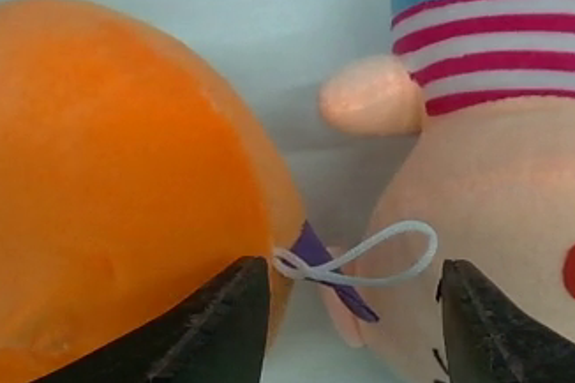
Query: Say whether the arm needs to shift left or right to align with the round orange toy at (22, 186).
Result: Left
